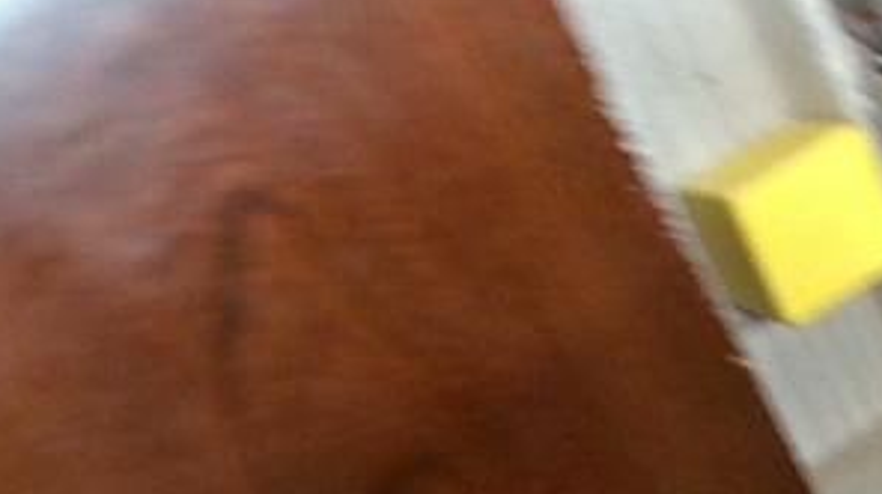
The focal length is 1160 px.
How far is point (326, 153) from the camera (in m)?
0.305
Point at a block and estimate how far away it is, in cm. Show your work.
Location: (800, 221)
Edges: (759, 141), (845, 298)
Span in the image = sqrt((845 - 759)**2 + (298 - 141)**2) = 179 px
True span ~ 5.9 cm
Depth = focal length * true span / span in the image = 1160 * 5.9 / 179 = 38.2 cm
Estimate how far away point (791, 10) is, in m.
0.371
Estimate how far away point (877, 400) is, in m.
0.575
